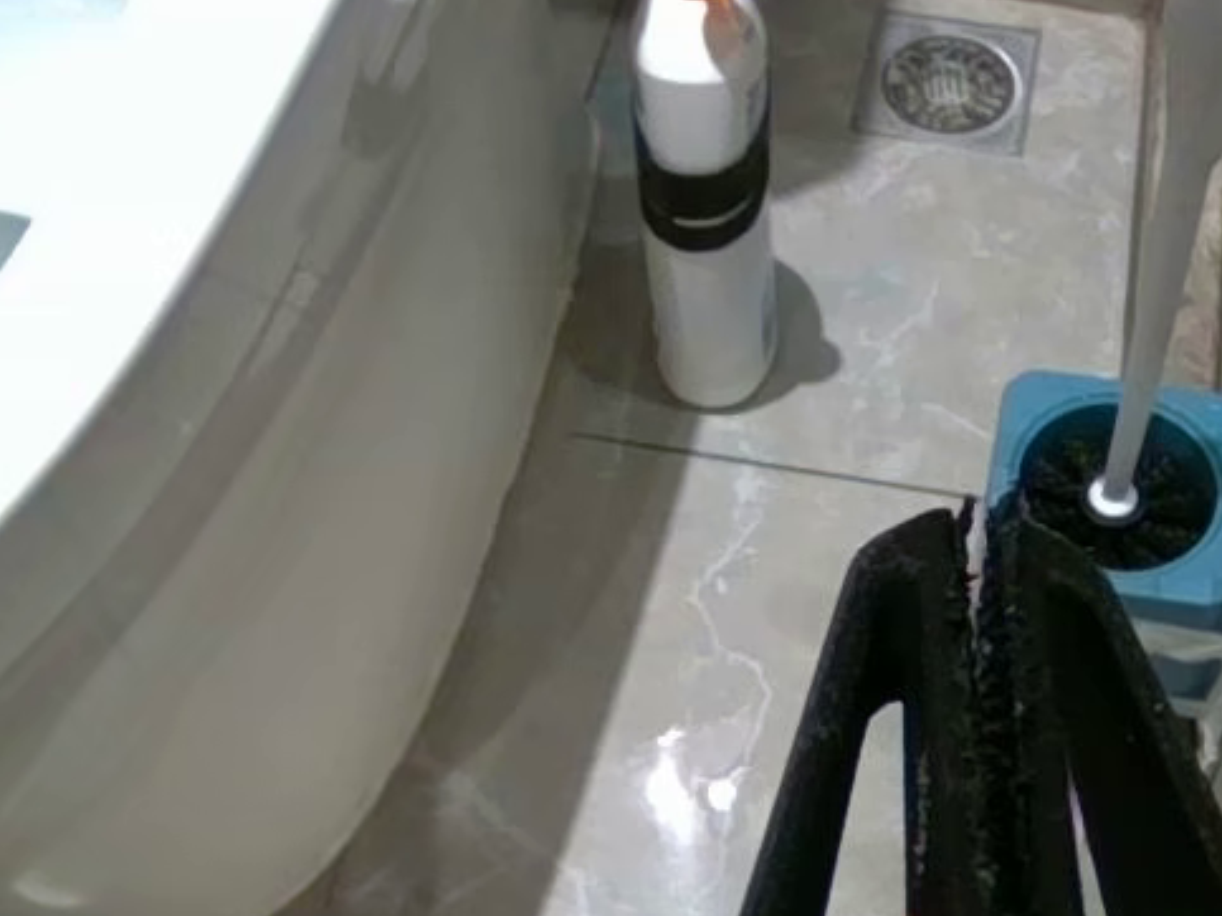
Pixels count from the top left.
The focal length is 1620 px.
Which sits closer to the frame's left border: the floor drain or the white cleaner bottle seen at (704, 29)?
=> The white cleaner bottle.
Suppose a depth sensor's output is colored so far things are bright and near things are dark. Which of the white cleaner bottle seen at (704, 29) or the floor drain shows up darker?
=> The white cleaner bottle.
Of the white cleaner bottle seen at (704, 29) and the floor drain, how many sit further left in the photo than the floor drain: one or none?
=> One.
A rangefinder aimed at the white cleaner bottle seen at (704, 29) accidentally measured the floor drain instead. Is the resulting reading for the white cleaner bottle seen at (704, 29) too low or too high?
=> Too high.
